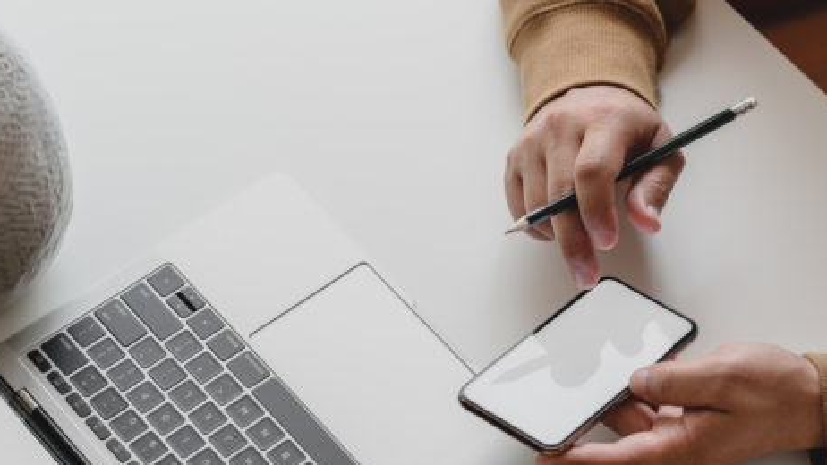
the smartphone located at [575, 365] real-world length:
13 centimeters
breadth of the smartphone located at [575, 365]:
7 centimeters
